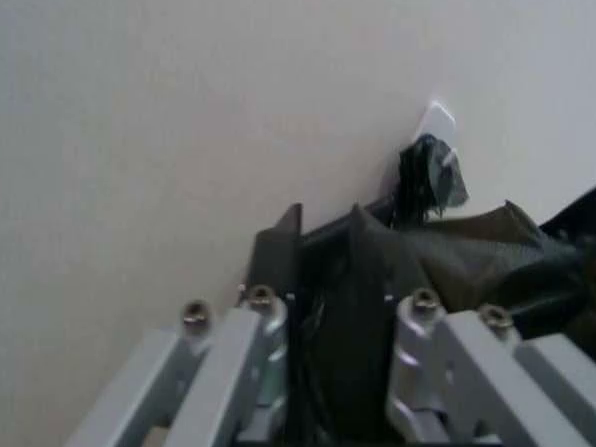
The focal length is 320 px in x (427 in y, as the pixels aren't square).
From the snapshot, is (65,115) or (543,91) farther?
(543,91)

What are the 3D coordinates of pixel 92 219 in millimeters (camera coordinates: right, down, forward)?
(-173, -3, 275)

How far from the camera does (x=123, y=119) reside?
10.22 inches

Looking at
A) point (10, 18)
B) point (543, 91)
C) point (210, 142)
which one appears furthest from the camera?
point (543, 91)

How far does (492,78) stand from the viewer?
40.6cm

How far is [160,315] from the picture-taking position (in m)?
0.33

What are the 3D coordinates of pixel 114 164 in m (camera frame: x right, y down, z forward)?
(-0.151, -0.036, 0.268)

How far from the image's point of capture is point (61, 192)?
0.849 ft

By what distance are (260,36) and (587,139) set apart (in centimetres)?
58.3

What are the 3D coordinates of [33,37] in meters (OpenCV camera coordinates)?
(-0.178, -0.094, 0.221)

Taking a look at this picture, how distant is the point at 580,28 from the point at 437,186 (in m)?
0.29

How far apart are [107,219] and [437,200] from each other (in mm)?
328

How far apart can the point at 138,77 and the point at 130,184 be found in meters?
0.07

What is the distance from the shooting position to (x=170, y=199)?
0.30m

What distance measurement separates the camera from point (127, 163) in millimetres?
272

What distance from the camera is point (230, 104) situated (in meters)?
0.29

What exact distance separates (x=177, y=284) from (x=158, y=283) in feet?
0.06

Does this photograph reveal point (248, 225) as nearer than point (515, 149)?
Yes

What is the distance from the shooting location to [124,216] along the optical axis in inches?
11.21

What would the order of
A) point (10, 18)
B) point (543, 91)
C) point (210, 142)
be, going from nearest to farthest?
point (10, 18) → point (210, 142) → point (543, 91)

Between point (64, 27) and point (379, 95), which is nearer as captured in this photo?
point (64, 27)

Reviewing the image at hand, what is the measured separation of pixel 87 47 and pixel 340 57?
0.21 m

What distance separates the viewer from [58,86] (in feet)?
0.77
